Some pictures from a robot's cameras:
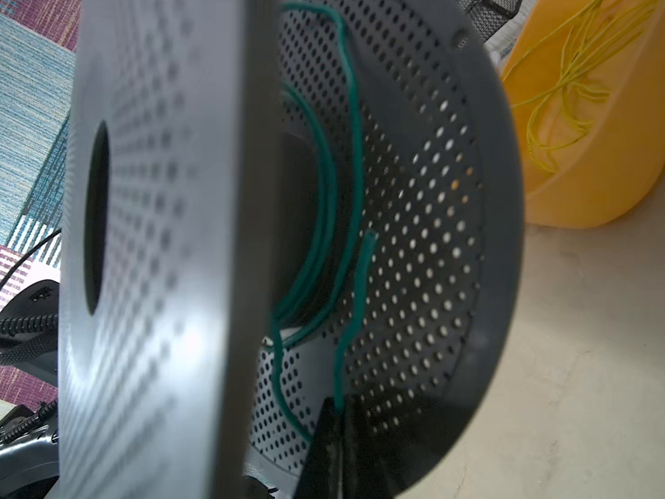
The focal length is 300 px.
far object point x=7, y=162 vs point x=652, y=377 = point x=7, y=162
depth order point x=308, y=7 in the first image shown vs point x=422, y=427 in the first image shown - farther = point x=308, y=7 in the first image shown
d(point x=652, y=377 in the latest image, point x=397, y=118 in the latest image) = 0.186 m
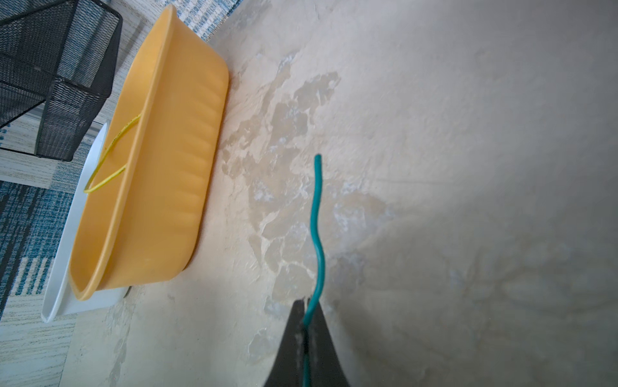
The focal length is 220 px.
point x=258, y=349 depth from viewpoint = 0.127 m
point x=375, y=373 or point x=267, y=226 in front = point x=375, y=373
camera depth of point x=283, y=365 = 0.062 m
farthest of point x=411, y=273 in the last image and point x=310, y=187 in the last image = point x=310, y=187 in the last image
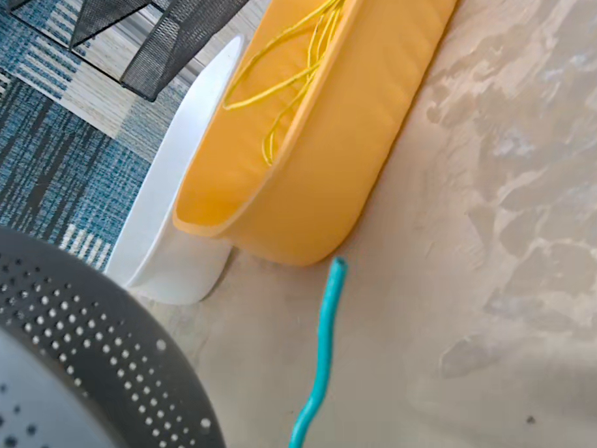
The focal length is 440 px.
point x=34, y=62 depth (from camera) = 0.675 m
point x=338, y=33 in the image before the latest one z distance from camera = 0.145 m
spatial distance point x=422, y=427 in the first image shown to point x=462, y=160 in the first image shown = 0.066 m
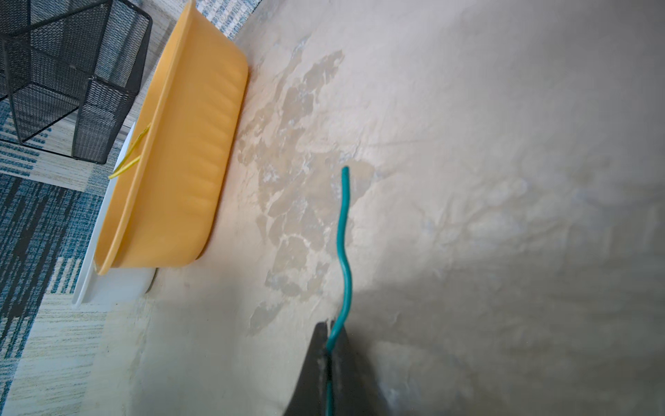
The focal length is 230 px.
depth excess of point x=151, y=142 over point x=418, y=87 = 0.068 m
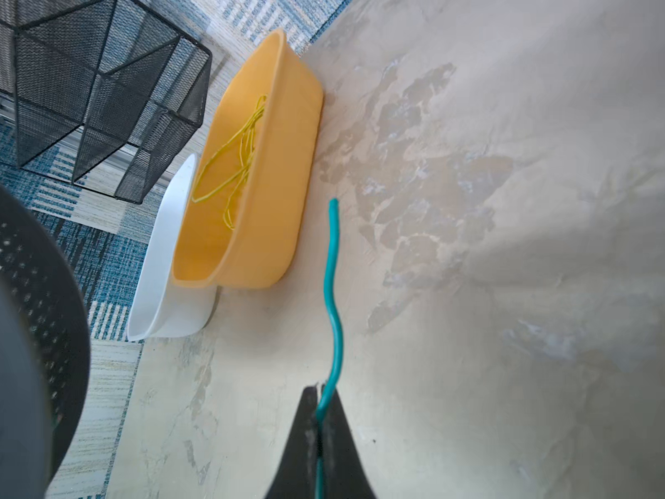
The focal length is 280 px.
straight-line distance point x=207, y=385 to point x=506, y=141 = 0.340 m
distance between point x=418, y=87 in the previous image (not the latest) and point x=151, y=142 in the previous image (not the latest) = 0.183 m
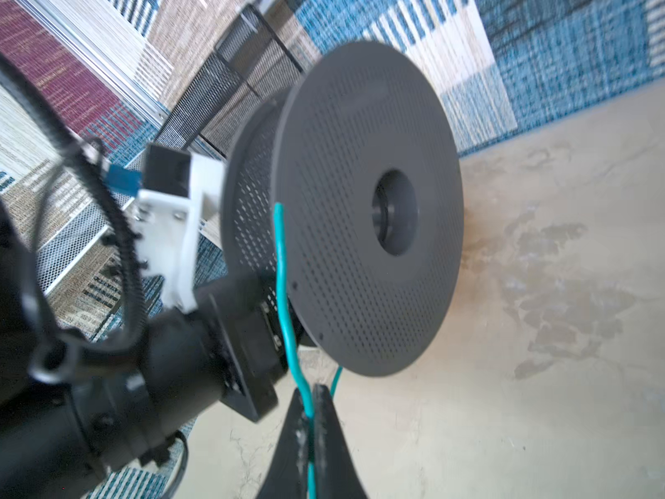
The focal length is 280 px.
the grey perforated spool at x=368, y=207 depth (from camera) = 0.178 m
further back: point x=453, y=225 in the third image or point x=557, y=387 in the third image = point x=453, y=225 in the third image
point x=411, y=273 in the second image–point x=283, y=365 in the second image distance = 0.057 m
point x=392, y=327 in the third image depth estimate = 0.195 m
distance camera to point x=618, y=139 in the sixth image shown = 0.356 m
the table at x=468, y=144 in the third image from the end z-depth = 0.084 m
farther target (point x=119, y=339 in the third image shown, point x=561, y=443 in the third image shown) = point x=119, y=339 in the third image shown
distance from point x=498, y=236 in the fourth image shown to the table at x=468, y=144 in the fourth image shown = 0.032 m
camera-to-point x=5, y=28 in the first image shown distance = 0.617 m
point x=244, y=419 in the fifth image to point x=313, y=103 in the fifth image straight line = 0.281 m
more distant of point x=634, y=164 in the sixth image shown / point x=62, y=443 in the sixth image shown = point x=634, y=164 in the sixth image shown
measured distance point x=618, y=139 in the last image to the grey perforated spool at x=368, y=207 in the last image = 0.370 m
